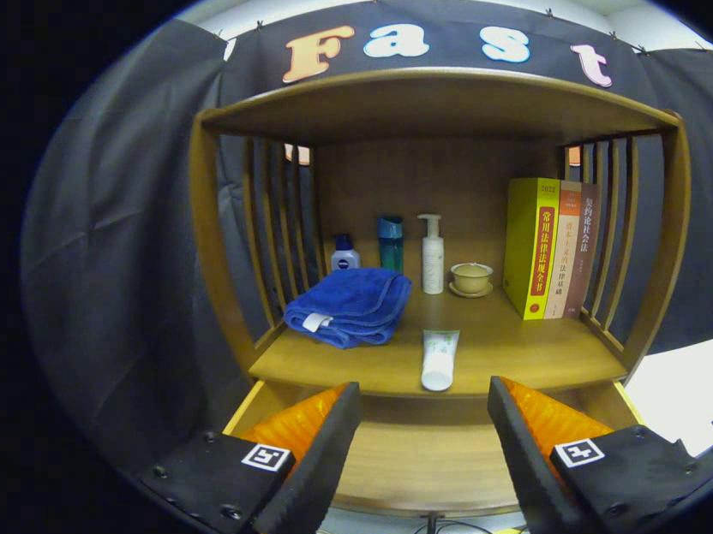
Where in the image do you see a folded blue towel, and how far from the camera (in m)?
(350, 305), 0.486 m

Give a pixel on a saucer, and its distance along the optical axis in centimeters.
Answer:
(477, 294), 60.1 centimeters

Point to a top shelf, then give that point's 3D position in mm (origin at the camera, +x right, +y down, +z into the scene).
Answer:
(435, 99), at (91, -269, 314)

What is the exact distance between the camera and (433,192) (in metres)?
0.636

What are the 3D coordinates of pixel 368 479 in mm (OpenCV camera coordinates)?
(-12, 373, 315)

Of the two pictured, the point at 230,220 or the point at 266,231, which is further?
the point at 230,220

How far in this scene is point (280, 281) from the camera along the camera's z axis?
0.555 m

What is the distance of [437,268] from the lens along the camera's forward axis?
647mm

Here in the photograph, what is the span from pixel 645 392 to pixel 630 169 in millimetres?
555

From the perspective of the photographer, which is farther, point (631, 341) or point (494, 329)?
point (494, 329)

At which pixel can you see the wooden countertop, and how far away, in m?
(520, 352), 0.386 m

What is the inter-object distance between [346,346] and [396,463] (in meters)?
0.244

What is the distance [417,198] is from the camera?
65.2 cm

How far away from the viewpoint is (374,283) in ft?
1.726

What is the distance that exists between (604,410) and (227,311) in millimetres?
634

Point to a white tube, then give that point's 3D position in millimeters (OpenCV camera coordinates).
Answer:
(439,358), at (114, 152, 373)

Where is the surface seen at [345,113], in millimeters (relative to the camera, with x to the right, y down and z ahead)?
(-33, -277, 385)

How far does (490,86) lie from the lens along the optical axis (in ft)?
0.773

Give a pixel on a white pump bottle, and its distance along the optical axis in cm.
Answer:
(431, 253), 63.9 cm

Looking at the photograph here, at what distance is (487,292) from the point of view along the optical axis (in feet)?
1.974

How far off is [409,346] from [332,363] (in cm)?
13.4

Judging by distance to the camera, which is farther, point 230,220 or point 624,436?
point 230,220

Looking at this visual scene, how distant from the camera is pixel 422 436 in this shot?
0.391m
